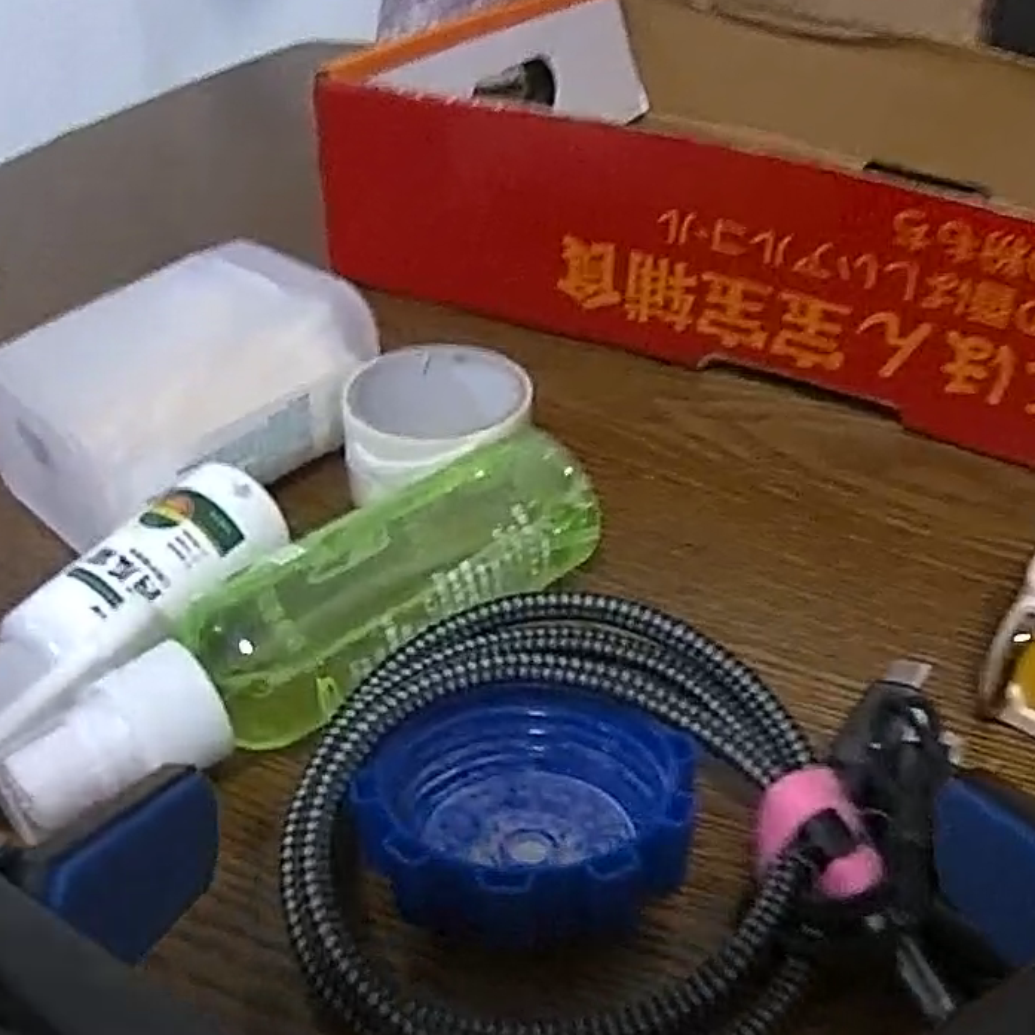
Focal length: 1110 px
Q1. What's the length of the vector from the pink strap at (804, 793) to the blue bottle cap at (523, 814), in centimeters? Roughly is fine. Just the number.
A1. 4

